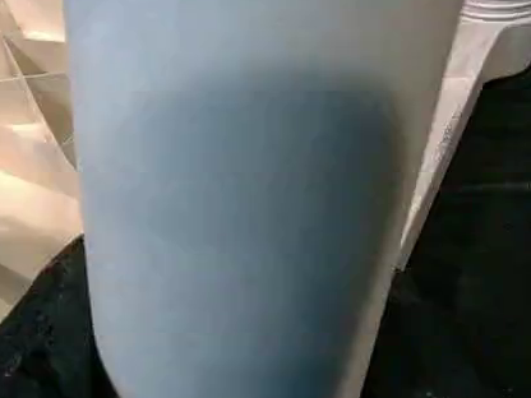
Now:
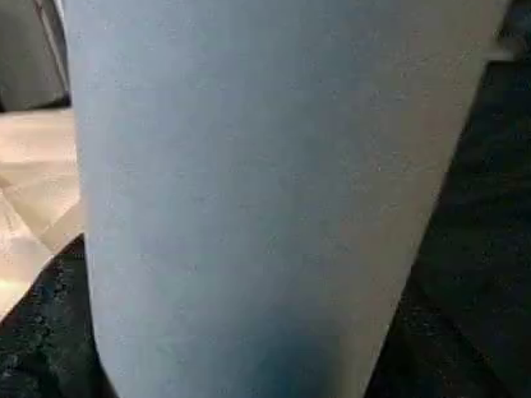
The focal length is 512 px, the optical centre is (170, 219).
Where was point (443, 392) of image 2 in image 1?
on the gripper
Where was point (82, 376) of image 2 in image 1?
on the gripper
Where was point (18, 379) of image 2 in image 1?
on the gripper
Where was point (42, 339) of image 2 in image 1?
on the gripper
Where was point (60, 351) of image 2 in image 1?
on the gripper
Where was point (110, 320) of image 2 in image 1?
on the gripper
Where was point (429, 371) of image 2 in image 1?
on the gripper
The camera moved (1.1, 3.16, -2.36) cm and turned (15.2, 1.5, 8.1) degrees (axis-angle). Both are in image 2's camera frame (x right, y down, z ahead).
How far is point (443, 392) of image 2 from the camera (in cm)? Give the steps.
Match in image 1: it moves with the camera, so can't triangulate
Depth: about 6.3 cm
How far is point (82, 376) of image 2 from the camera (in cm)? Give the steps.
Match in image 1: it moves with the camera, so can't triangulate
Depth: about 6.9 cm
